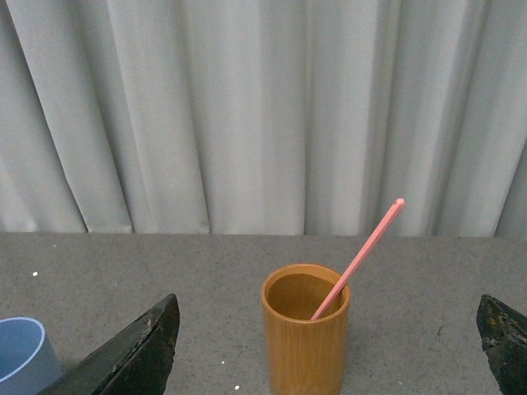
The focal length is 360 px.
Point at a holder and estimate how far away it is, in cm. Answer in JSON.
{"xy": [305, 338], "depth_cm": 31.1}
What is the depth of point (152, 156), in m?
0.567
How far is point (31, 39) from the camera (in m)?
0.473
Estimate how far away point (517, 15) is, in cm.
50.7
